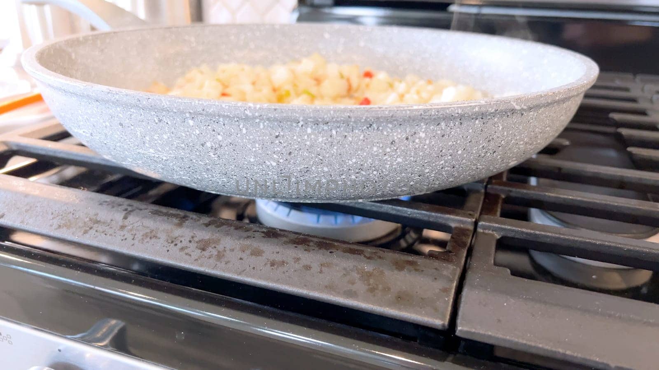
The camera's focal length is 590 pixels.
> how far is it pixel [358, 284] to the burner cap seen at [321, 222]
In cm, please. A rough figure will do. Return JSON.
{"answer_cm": 9}
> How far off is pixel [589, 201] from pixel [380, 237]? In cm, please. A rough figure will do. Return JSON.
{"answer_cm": 13}
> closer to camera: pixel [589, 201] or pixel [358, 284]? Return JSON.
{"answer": "pixel [358, 284]"}
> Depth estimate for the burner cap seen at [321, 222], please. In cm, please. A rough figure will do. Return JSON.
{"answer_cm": 36}
